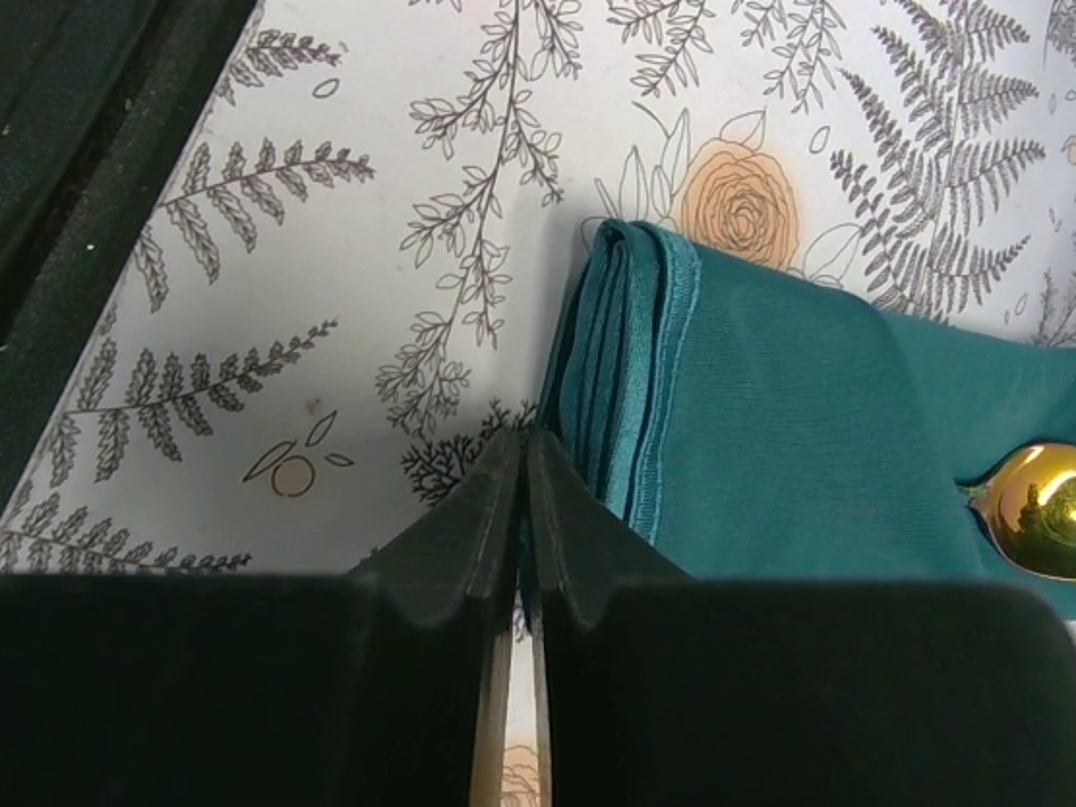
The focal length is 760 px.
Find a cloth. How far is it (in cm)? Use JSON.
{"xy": [775, 428], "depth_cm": 16.5}
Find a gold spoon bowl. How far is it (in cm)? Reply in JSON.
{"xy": [1063, 508], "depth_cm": 22.7}
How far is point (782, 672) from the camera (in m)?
0.031
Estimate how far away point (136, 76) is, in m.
0.118
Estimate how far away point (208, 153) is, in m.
0.123
